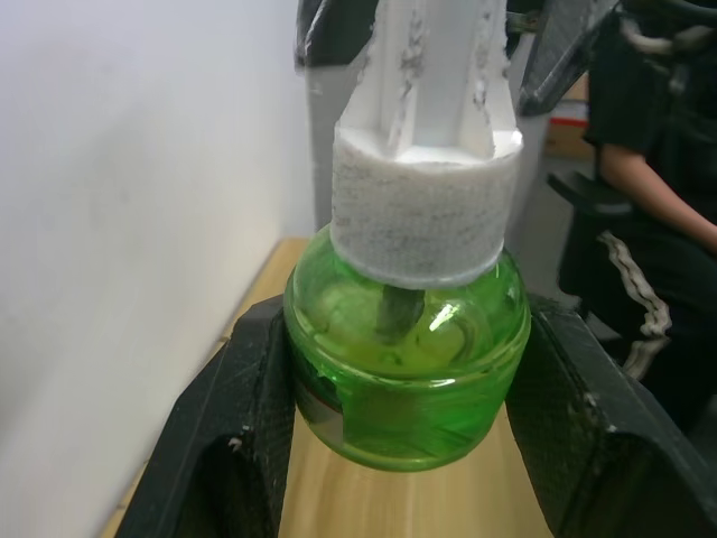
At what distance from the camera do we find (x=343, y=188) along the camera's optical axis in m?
0.060

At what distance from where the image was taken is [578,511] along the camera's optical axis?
61 millimetres

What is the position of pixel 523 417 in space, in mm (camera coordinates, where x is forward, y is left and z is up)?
(75, -29, -25)

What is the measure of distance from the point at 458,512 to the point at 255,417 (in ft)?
0.934

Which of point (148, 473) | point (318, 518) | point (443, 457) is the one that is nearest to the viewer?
point (148, 473)

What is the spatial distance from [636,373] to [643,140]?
43.1cm

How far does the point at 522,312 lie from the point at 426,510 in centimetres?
27.3

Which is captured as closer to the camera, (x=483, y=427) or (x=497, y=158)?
(x=497, y=158)

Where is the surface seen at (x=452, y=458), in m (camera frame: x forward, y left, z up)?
(0.077, -0.017, -0.034)

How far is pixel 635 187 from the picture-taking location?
0.830 metres

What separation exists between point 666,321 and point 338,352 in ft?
2.986

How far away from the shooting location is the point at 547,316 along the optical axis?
0.073 meters

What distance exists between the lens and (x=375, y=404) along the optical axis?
0.066 m

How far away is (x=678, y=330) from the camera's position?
77.1 centimetres

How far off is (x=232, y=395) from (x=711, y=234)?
999 millimetres

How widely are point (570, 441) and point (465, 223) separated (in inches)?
1.35

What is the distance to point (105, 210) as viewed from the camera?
0.293m

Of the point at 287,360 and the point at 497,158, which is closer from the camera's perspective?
the point at 497,158

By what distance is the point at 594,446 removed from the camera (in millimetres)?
57

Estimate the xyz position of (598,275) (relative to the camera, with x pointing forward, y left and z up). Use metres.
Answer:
(0.918, -0.510, -0.015)

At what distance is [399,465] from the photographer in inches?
2.99

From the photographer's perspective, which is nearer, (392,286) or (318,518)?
(392,286)

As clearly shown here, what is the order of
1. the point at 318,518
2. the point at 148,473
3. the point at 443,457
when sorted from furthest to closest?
the point at 318,518, the point at 443,457, the point at 148,473
